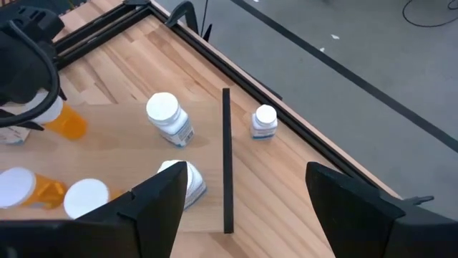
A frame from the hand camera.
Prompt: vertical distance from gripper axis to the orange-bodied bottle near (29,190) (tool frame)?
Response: down 100 millimeters

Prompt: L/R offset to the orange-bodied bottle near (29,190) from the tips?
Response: left 235 millimeters

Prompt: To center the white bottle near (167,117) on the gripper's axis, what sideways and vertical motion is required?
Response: left 81 millimeters and down 27 millimeters

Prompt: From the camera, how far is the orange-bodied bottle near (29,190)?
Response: 260 millimeters

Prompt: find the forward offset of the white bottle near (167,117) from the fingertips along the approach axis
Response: 166 millimeters

